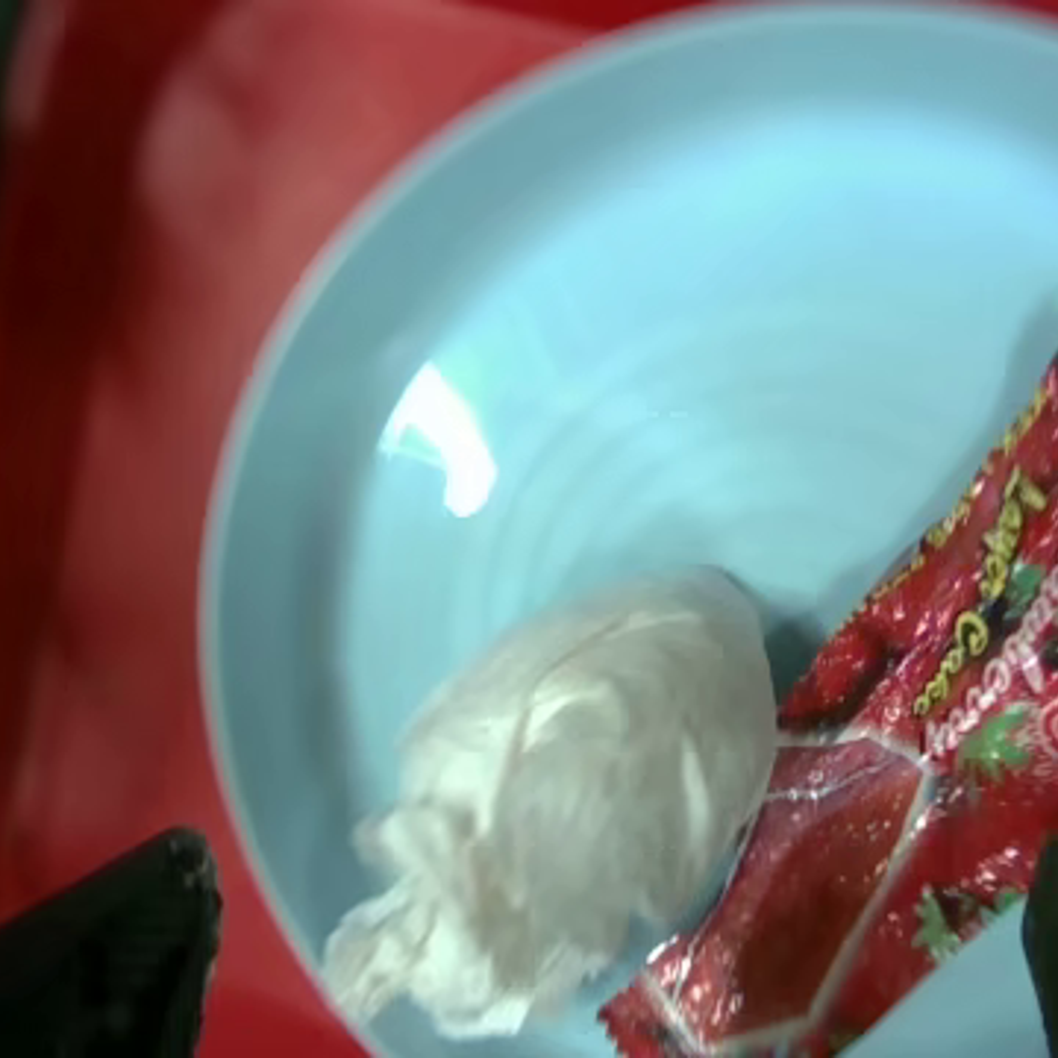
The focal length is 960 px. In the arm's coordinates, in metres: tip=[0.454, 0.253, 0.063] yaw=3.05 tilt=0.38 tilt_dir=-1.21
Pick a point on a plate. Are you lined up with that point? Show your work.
Plate: pixel (671, 327)
Where the gripper would land: (674, 739)
Offset right in the picture ≈ -0.003 m
Offset up in the picture ≈ 0.062 m
Picture right, in the arm's axes = (cos(yaw), sin(yaw)) = (cos(3.05), sin(3.05)) = (-0.996, 0.091)
Picture up, in the arm's axes = (-sin(yaw), cos(yaw)) = (-0.091, -0.996)
Move = offset right × picture right + offset up × picture up = -0.003 × (-0.996, 0.091) + 0.062 × (-0.091, -0.996) = (-0.003, -0.062) m
Goal = tip + move = (0.454, 0.253) + (-0.003, -0.062) = (0.451, 0.191) m
Length of the move = √((-0.003)² + (-0.062)²) = 0.062 m
Lined up (within 0.02 m)? 0.062 ≥ 0.02, so no
